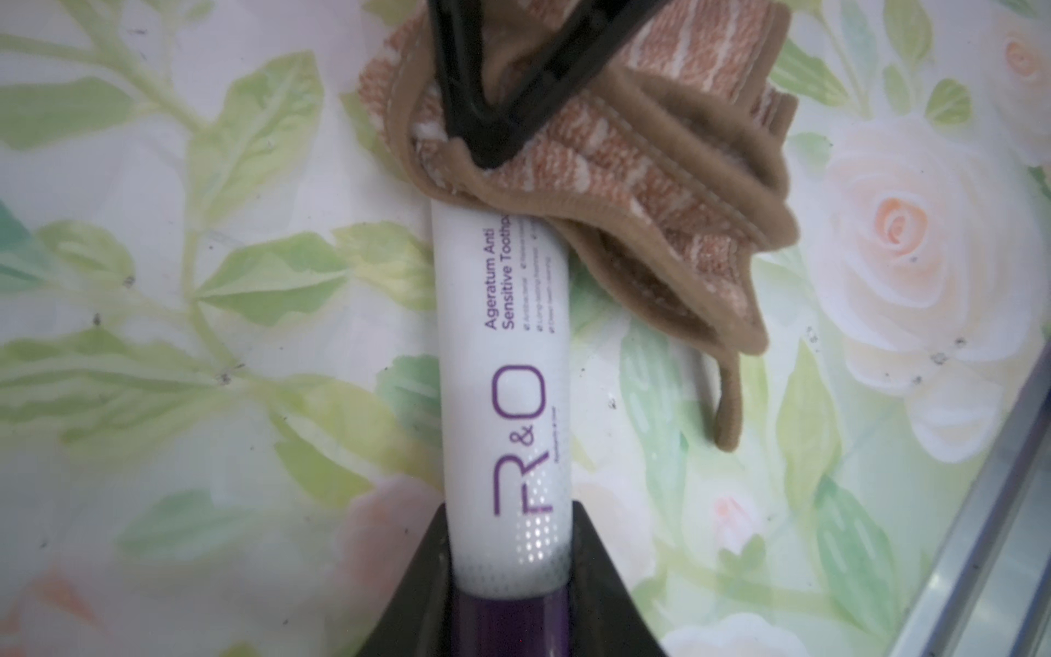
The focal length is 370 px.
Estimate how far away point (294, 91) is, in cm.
10.6
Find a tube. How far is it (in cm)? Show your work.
Location: (501, 268)
Edge pixels: (443, 431), (569, 425)
Apparent size = sqrt((569 - 443)^2 + (431 - 425)^2) = 126 px
Real size ≈ 3.0 cm
Distance = focal length * real size / apparent size = 370 * 3.0 / 126 = 8.8 cm
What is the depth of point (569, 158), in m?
0.085
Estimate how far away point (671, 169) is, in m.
0.084
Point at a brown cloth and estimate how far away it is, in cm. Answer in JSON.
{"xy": [654, 174], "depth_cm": 8.5}
